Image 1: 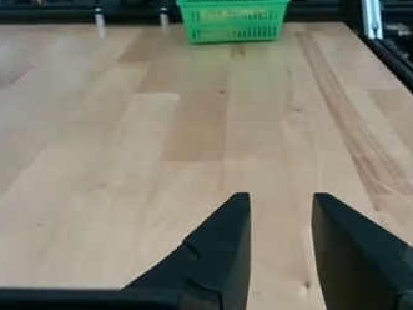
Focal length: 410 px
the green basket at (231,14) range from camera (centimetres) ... 53.0
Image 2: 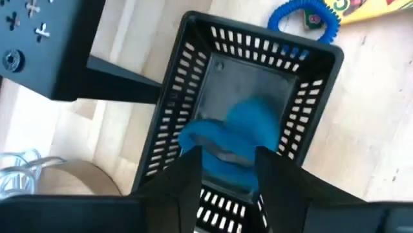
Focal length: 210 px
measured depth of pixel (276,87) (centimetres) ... 19.1
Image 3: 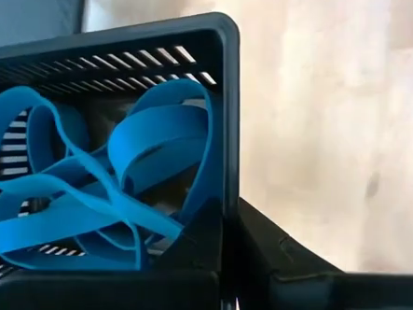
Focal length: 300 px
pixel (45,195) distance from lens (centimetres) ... 15.0
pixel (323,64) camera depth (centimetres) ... 30.7
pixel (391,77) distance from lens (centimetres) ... 27.9
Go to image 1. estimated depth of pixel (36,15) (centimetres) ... 70.3
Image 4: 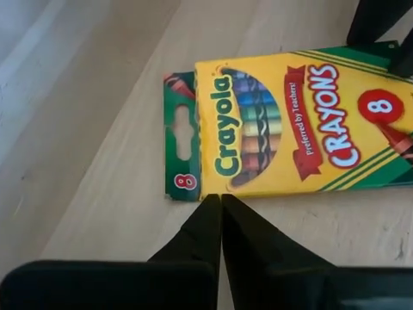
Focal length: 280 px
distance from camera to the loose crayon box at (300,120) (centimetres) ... 13.2
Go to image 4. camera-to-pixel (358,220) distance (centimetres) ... 12.5
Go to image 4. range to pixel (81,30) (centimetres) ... 18.7
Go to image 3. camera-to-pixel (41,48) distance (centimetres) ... 11.6
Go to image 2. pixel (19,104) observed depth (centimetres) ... 26.6
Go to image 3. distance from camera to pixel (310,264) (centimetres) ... 6.2
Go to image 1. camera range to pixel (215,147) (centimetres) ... 31.7
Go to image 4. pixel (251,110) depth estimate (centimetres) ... 13.6
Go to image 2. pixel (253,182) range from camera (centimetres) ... 16.9
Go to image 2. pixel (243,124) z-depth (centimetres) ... 16.7
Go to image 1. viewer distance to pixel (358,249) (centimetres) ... 7.2
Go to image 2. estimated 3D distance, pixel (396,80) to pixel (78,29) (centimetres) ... 22.2
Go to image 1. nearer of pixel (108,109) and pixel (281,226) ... pixel (281,226)
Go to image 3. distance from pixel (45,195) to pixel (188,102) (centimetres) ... 8.7
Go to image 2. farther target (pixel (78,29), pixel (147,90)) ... pixel (147,90)
